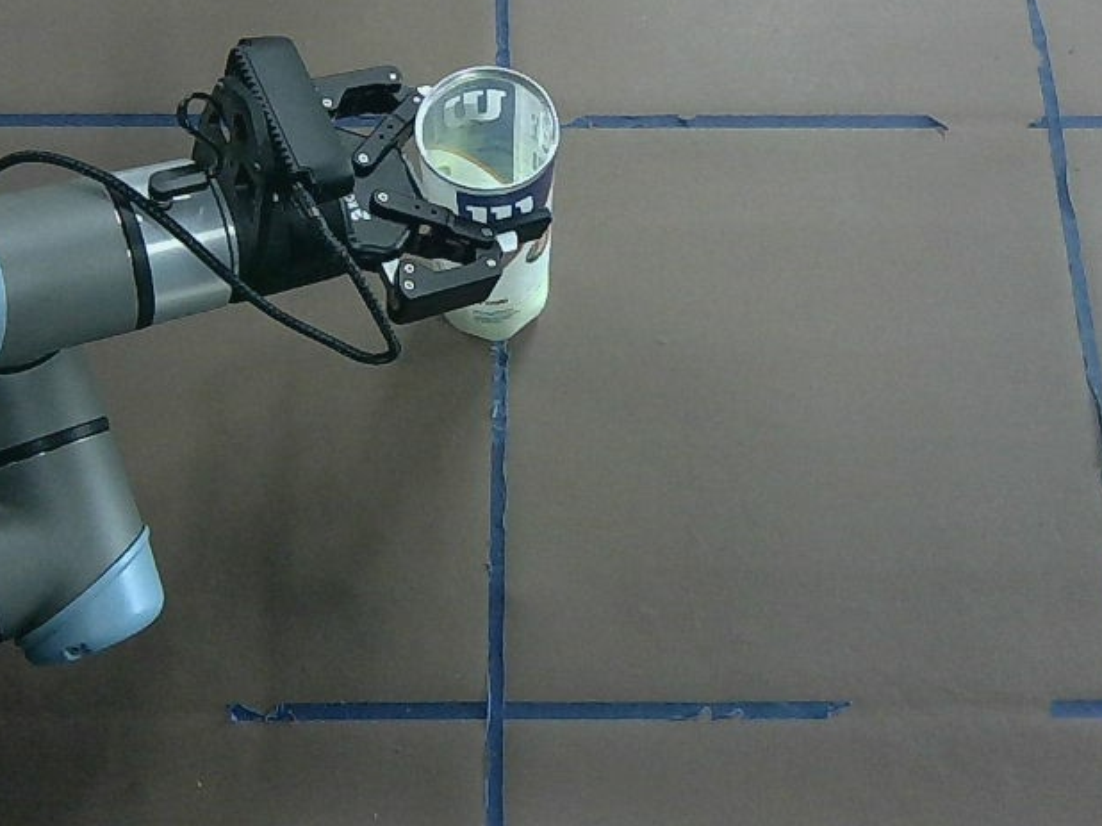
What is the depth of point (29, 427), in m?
0.621
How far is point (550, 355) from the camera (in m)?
0.834
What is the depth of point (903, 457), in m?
0.815
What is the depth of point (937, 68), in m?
0.915
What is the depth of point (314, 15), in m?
0.928
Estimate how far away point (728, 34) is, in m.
0.927
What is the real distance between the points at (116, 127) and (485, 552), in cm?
40.2
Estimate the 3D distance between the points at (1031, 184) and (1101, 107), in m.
0.081
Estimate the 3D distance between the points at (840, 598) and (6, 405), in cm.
50.4
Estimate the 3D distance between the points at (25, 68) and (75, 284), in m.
0.422
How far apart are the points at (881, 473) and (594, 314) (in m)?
0.215
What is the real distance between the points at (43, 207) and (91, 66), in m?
0.389
